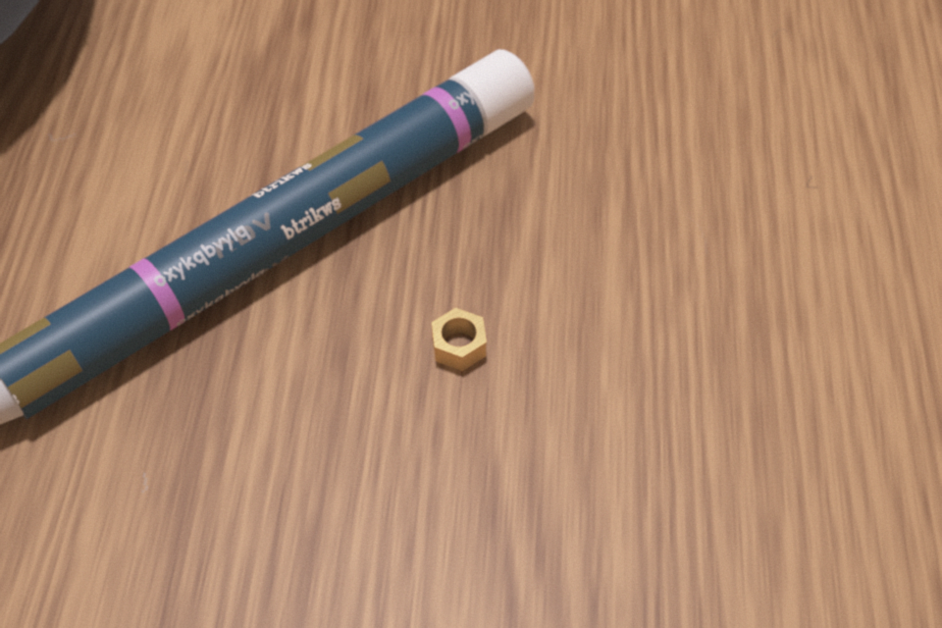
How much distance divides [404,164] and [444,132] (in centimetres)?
1.1

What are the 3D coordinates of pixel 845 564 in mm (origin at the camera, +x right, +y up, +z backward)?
(63, -42, -206)

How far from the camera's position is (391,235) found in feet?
0.81

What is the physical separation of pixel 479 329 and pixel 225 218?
0.05 metres

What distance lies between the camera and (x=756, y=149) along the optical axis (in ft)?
0.85

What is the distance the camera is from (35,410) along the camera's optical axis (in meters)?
0.22

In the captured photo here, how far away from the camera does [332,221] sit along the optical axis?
240 millimetres

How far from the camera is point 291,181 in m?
0.24

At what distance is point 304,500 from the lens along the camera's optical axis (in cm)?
21.3

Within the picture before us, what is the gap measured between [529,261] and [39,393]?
9.5 centimetres

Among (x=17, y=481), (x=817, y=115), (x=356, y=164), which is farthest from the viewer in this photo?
(x=817, y=115)

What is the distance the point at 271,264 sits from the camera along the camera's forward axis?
0.24 meters

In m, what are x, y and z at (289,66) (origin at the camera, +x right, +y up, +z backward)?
(-0.041, 0.056, -0.275)

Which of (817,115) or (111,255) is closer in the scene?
(111,255)

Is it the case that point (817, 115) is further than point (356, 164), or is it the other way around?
point (817, 115)

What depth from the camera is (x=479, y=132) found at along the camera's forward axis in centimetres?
25.4
